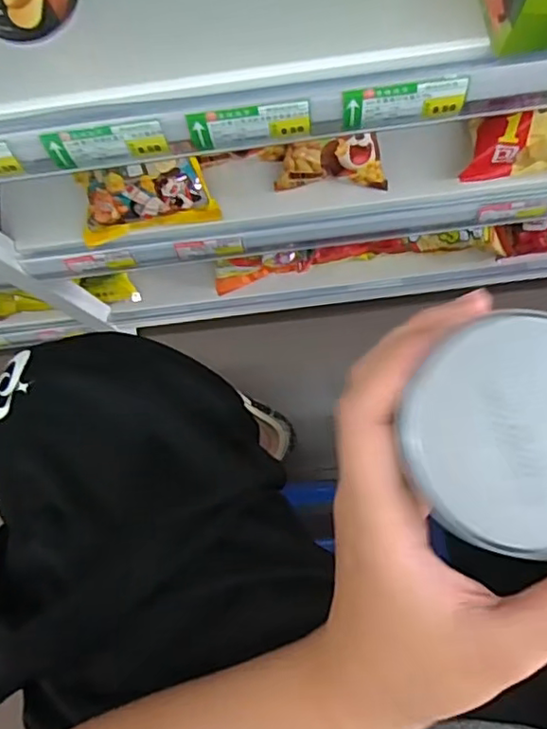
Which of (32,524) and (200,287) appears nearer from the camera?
(32,524)

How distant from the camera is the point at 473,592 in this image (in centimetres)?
19.8

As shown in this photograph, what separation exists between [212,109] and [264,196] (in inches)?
8.58

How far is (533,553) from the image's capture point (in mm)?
165

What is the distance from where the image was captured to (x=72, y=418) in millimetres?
455

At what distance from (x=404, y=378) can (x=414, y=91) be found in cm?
26.5

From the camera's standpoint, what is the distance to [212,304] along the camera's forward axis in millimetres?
900

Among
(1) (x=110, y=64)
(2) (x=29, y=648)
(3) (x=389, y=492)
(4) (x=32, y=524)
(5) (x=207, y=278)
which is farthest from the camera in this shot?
(5) (x=207, y=278)

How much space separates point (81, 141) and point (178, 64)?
0.569ft

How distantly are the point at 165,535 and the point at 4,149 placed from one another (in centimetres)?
27.5

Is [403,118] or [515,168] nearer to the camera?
[403,118]

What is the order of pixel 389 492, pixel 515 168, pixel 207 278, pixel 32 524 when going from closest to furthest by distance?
pixel 389 492 < pixel 32 524 < pixel 515 168 < pixel 207 278

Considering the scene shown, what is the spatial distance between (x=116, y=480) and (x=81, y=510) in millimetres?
31

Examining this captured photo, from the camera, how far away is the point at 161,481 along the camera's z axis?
428mm

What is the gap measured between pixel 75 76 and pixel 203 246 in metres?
0.19

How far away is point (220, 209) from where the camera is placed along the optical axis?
0.60 m

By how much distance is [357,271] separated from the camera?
0.86m

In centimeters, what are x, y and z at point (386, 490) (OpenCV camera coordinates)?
(3.5, 3.9, 19.0)

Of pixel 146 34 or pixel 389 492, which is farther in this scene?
pixel 146 34

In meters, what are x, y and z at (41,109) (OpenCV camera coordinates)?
(-0.145, -0.160, 0.379)

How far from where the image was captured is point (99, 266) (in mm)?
629

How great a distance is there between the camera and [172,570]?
1.323ft

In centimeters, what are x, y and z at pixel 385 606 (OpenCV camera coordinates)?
(3.7, 7.9, 19.9)
